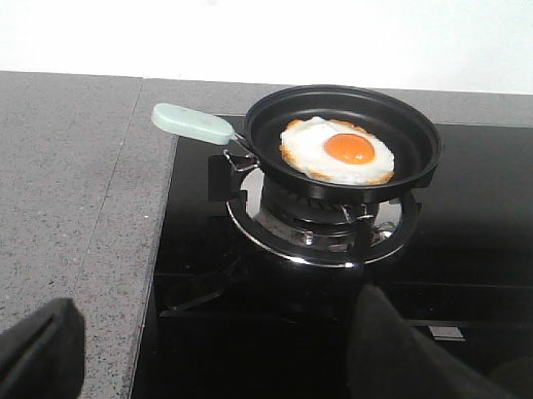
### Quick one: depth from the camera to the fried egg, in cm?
~42 centimeters.

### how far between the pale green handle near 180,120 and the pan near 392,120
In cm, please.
~21 centimeters.

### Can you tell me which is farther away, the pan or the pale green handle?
The pan.

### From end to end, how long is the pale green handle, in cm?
~6 centimeters.

